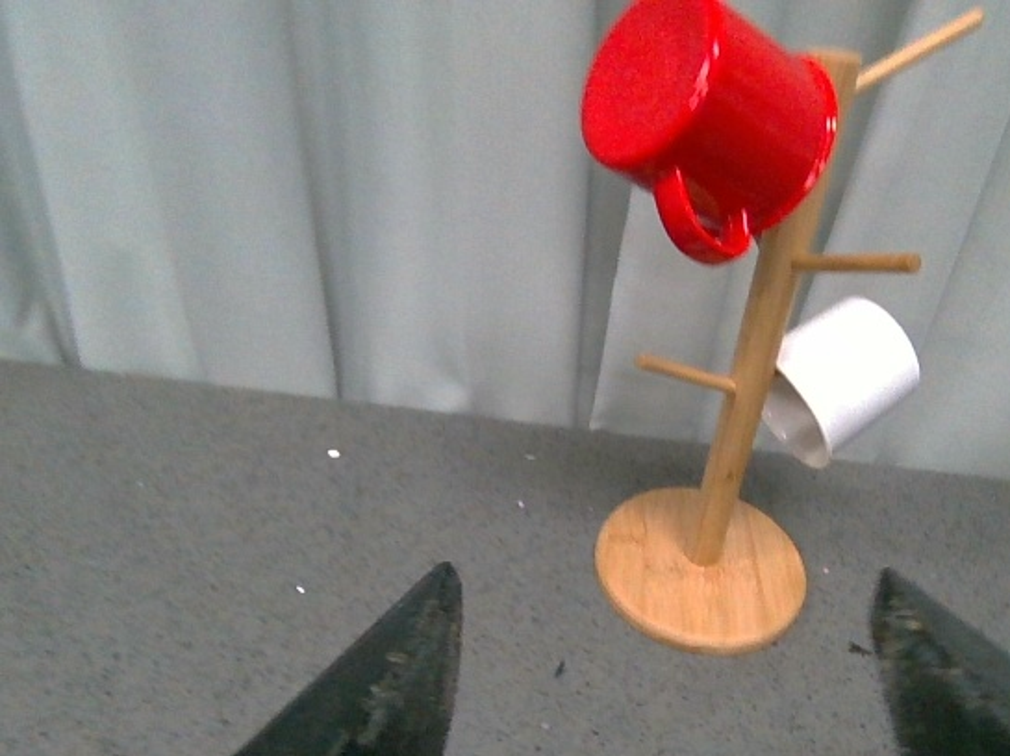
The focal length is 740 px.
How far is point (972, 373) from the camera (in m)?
0.527
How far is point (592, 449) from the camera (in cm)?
55.3
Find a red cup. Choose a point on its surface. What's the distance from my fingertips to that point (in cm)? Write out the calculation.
Where the fingertips would meet: pixel (667, 591), depth ≈ 10.2 cm
Red cup: pixel (710, 115), depth ≈ 24.1 cm
Ahead = object depth − fingertip depth = 24.1 − 10.2 = 13.9 cm
Right of the fingertips ≈ 2.9 cm
Down from the fingertips ≈ -13.0 cm
Straight-line distance = √(ahead² + right² + down²) = √(13.9² + 2.9² + (-13.0)²) = 19.3 cm
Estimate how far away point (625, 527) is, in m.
0.471
